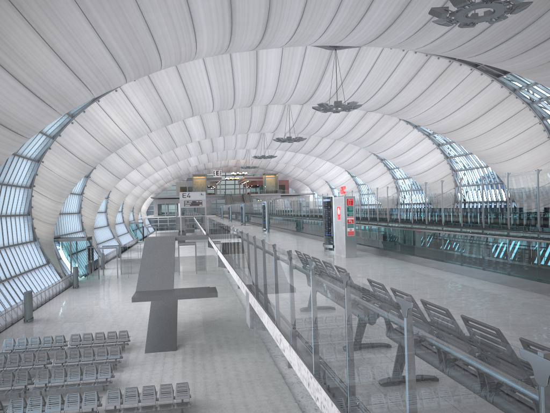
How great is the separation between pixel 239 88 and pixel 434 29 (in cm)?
1829

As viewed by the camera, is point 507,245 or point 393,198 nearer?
point 507,245

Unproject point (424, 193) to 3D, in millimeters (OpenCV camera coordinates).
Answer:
(4702, -398, 15026)

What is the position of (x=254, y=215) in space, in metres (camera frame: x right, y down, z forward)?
(-1.85, 0.84, 42.70)

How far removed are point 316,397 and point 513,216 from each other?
841cm

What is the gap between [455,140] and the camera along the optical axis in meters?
51.4

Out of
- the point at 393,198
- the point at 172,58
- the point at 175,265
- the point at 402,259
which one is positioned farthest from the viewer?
the point at 175,265

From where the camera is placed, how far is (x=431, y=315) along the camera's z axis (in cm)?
221

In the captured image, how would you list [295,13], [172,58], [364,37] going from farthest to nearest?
[364,37] > [172,58] > [295,13]

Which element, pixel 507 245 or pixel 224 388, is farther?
pixel 224 388

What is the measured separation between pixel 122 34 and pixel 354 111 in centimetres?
4123

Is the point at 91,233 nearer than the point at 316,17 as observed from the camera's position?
No

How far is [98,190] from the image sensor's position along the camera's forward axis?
193 feet

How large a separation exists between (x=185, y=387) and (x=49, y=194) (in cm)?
3034

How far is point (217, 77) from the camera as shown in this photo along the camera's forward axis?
39.6 meters

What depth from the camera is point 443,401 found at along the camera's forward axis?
2.13 m

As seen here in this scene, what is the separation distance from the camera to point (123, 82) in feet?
89.2

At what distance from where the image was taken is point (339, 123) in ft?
204

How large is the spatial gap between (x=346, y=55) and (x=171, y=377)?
30348 mm

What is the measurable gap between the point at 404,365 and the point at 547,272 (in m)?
6.59

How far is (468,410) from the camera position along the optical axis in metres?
1.94

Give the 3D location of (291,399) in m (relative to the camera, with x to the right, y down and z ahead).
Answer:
(0.56, 6.54, 16.19)

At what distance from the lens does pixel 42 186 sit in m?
39.4
